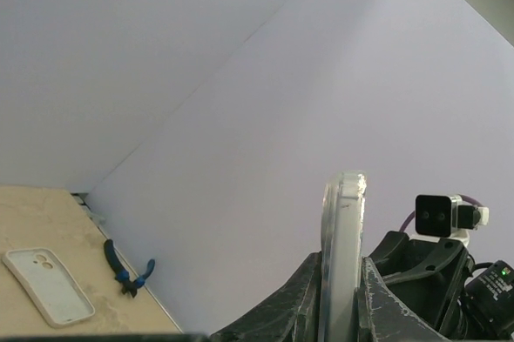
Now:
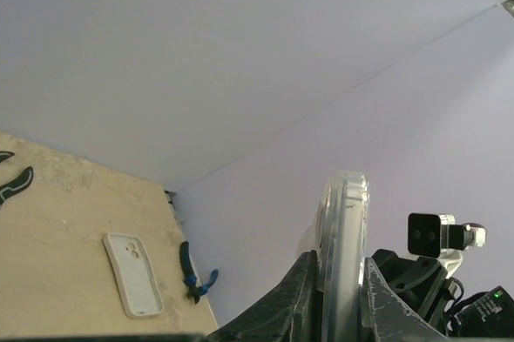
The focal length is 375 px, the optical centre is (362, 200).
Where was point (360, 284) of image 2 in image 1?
moved
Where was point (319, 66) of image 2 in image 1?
[195, 27]
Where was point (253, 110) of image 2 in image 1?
[138, 88]
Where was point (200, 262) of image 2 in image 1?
[132, 255]
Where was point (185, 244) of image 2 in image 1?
[109, 242]
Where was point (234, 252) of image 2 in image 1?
[165, 238]
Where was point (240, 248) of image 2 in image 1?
[169, 233]
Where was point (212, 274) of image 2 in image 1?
[148, 265]
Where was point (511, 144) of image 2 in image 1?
[412, 70]
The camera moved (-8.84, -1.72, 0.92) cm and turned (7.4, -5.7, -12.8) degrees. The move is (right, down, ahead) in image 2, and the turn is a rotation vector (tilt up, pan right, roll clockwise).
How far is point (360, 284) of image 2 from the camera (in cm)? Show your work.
Same point in image 1: it moved, so can't triangulate
Depth: about 11.0 cm
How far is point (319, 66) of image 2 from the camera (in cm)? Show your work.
Same point in image 1: (195, 27)
Lens distortion: small
Corrected for the turn = (195, 27) rotated by (-7.4, 5.7, 12.8) degrees = (278, 61)
Disparity in x = 278 - 319 = -41 px
Pixels from centre = 278 - 362 = -84 px
Depth = (focal length * move right - pixels from centre * move ahead) / disparity = (375 * (-8.84) - (-84) * 0.92) / (-41) = (-3315 - (-77.28)) / (-41) = -3237.72 / (-41) = 79.0 cm
